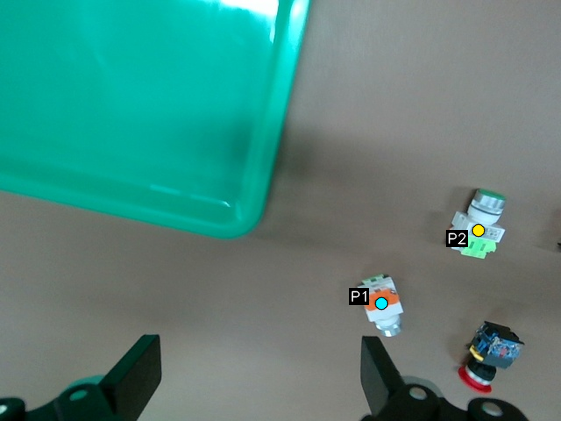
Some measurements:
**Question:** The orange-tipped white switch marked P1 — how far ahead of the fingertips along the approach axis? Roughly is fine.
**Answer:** 18 cm.

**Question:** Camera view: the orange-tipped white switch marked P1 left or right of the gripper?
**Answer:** Right.

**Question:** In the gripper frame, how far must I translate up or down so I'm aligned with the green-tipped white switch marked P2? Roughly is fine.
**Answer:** Up 3 cm.

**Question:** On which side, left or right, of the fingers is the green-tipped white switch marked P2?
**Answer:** Right.

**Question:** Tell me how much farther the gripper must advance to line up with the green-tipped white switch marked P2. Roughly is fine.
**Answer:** 16 cm.

